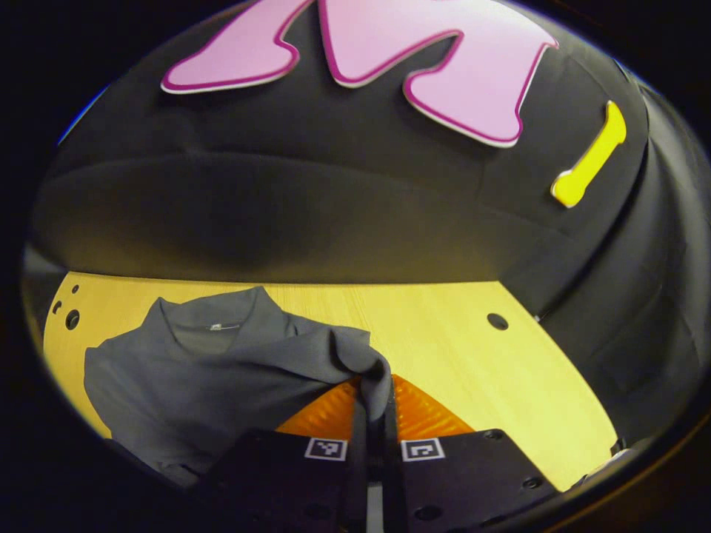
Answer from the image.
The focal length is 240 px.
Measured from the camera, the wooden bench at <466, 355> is 33 centimetres away.
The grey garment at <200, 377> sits 19 centimetres from the camera.
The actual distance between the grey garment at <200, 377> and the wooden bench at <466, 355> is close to 38 centimetres.
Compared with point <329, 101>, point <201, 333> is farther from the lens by 8 centimetres.
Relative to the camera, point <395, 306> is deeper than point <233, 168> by 21 centimetres.
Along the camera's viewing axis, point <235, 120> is 14 centimetres out.
